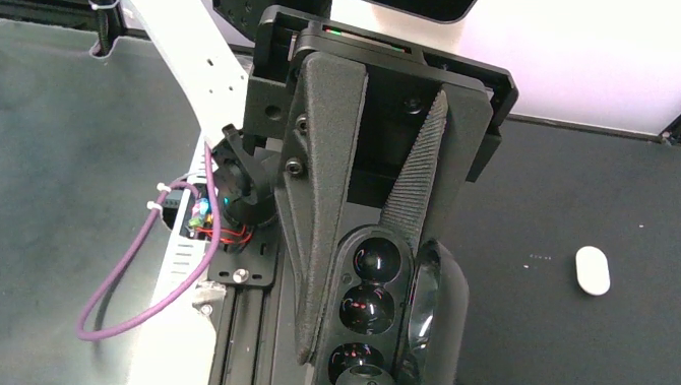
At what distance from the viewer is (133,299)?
457 millimetres

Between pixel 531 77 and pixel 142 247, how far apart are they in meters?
0.647

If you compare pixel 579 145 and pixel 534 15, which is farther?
pixel 579 145

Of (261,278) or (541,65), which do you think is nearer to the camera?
(261,278)

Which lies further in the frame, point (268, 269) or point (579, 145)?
point (579, 145)

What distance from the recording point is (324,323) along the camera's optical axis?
13.0 centimetres

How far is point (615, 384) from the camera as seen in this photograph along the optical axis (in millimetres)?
483

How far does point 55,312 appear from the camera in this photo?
43.8cm

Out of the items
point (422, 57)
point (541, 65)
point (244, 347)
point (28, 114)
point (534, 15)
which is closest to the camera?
point (422, 57)

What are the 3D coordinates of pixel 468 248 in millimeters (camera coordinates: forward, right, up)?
(562, 166, -72)

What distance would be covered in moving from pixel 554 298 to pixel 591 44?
1.369ft

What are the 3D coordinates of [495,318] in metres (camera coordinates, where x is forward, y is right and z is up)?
(0.509, 0.184, -0.149)

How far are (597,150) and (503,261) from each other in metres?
0.319

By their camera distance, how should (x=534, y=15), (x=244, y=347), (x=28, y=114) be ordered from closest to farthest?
(x=244, y=347) < (x=28, y=114) < (x=534, y=15)

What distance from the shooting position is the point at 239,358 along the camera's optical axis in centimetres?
44.2

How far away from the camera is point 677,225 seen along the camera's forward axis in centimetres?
65.0

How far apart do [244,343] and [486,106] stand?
1.254ft

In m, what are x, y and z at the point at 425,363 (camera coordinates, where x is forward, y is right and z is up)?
(0.116, 0.023, -0.046)

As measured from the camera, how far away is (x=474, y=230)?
0.581 meters

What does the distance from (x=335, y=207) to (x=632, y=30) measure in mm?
742

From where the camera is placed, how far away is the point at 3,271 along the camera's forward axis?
453 millimetres

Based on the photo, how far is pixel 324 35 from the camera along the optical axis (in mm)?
152

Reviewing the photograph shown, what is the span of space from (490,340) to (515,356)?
32 mm
